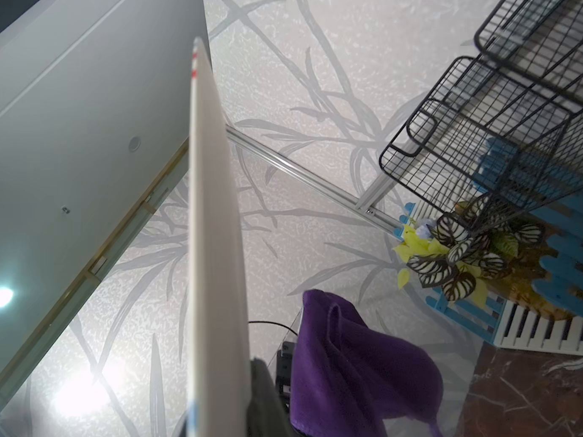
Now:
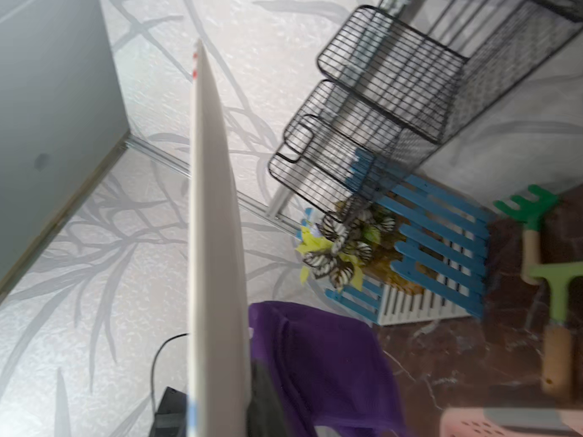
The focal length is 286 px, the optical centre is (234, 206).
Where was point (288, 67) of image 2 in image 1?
[409, 43]
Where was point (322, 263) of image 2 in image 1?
[432, 271]
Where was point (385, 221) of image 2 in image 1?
[526, 230]
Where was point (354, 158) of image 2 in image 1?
[488, 150]
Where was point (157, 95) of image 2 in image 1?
[249, 81]
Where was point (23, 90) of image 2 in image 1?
[121, 79]
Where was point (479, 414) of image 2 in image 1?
out of view
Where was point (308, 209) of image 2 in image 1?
[410, 204]
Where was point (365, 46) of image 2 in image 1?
[533, 9]
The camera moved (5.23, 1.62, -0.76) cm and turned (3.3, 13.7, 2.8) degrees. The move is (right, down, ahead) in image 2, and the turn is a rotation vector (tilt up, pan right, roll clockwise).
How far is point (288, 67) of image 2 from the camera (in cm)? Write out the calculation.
In image 1: (409, 43)
Lens distortion: small, but non-square pixels can throw off triangulation
Estimated depth ≈ 55.3 cm
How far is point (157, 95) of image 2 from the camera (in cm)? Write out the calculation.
In image 1: (249, 81)
Lens distortion: small, but non-square pixels can throw off triangulation
Estimated depth ≈ 78.2 cm
